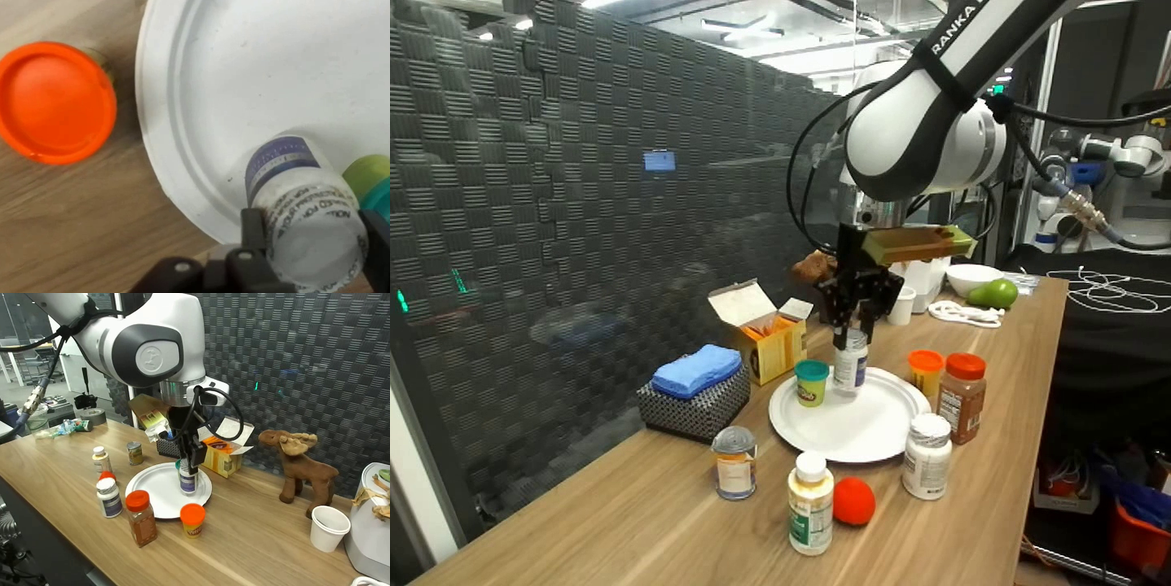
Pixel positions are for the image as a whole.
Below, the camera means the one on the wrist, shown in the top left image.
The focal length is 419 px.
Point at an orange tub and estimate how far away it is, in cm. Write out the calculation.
Pixel: (51, 101)
Edges: (9, 145), (94, 60)
Size in pixels = sqrt((94 - 9)^2 + (145 - 60)^2) = 120 px
True size ≈ 5.2 cm
Depth = focal length * true size / size in pixels = 419 * 5.2 / 120 = 18.2 cm
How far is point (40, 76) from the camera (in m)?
0.171
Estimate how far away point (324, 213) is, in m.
0.150
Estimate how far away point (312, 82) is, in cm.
23.1
